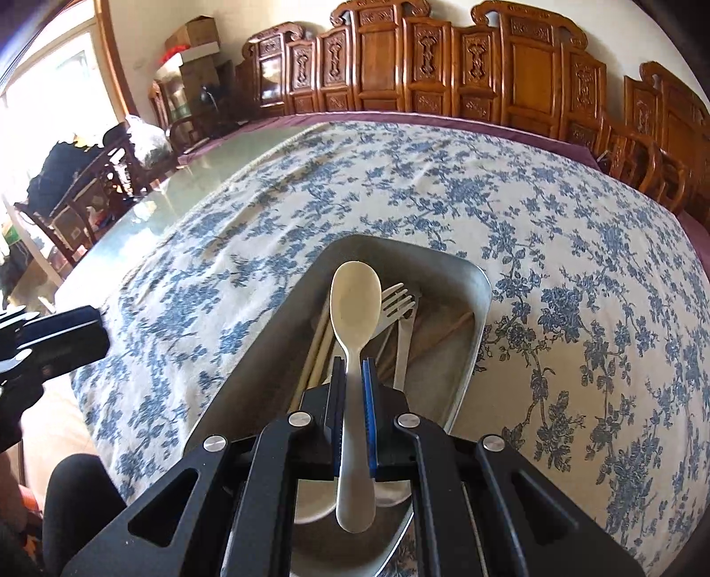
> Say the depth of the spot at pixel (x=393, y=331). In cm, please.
19.7 cm
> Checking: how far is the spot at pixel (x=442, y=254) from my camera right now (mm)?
181 mm
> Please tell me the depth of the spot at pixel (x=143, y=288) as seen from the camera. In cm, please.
30.1 cm
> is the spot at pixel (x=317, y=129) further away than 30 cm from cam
Yes
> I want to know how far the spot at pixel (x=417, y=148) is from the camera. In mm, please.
436 mm
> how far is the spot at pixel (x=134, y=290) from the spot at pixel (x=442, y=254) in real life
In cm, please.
39.9 cm
